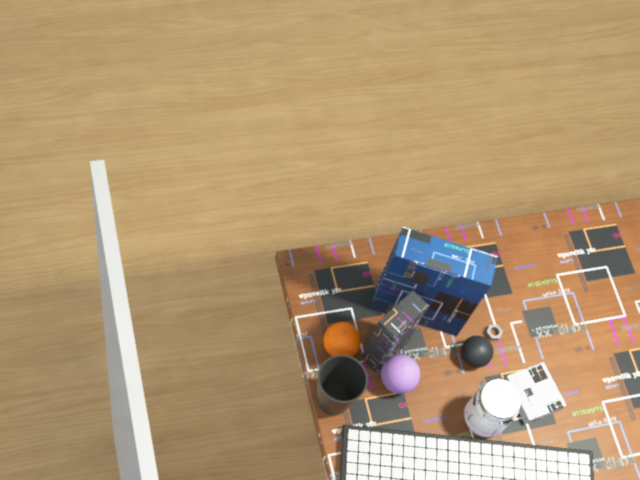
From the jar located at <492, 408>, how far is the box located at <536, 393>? Around 14 cm, point to point.
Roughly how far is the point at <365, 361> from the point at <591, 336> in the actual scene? 43 cm or so.
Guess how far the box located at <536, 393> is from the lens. 187 cm, roughly.
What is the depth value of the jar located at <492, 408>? About 177 cm.
